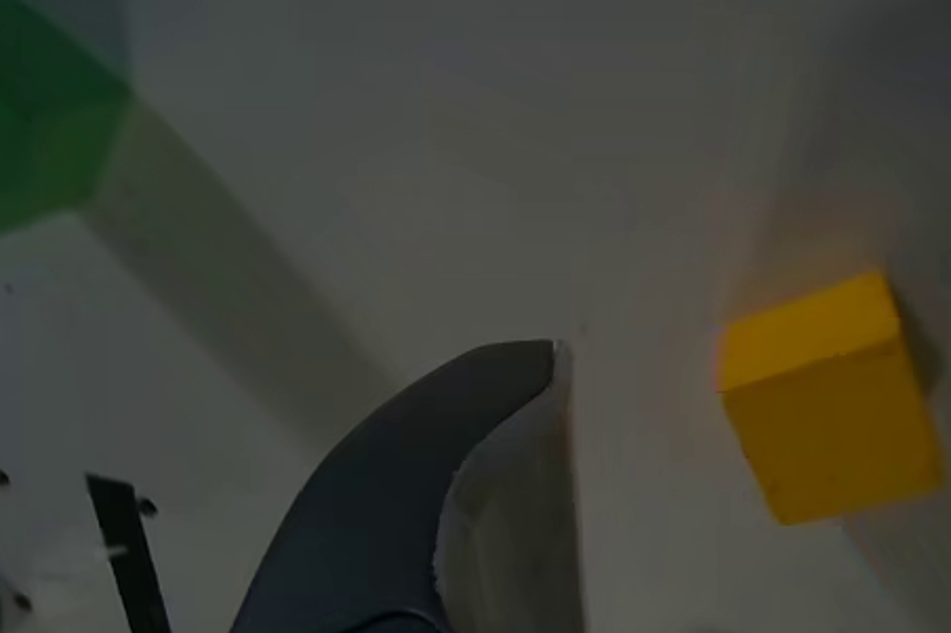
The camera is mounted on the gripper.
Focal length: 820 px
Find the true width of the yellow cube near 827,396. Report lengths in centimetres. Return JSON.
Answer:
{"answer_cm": 4.1}
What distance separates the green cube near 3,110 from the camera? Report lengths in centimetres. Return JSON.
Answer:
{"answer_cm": 19.3}
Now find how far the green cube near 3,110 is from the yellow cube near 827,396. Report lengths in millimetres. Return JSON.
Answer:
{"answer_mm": 203}
